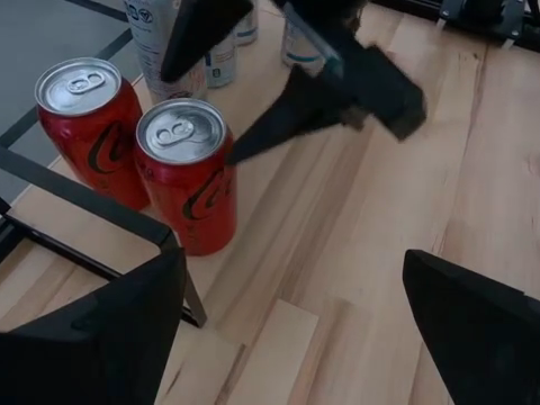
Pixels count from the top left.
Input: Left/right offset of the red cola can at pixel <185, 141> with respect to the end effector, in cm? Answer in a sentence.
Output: The lateral offset of the red cola can at pixel <185, 141> from the gripper fingertips is 6.2 cm left.
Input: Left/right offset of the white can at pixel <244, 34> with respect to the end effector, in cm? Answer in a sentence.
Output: The lateral offset of the white can at pixel <244, 34> from the gripper fingertips is 4.5 cm left.
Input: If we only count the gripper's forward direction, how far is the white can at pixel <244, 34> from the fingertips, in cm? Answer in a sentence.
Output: Measured along the approach axis, the fingertips are short of the white can at pixel <244, 34> by 39.8 cm.
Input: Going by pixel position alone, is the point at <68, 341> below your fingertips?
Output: Yes.
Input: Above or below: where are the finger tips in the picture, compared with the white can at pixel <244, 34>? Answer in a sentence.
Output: In the picture, the finger tips are below the white can at pixel <244, 34>.
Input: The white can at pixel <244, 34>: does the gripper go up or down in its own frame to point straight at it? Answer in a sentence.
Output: In the gripper's own frame, the vertical direction toward the white can at pixel <244, 34> is up.
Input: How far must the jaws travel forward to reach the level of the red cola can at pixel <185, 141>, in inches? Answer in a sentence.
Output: Ignoring sideways offset, the red cola can at pixel <185, 141> is ahead of the fingertips along the tool axis by 4.7 in.
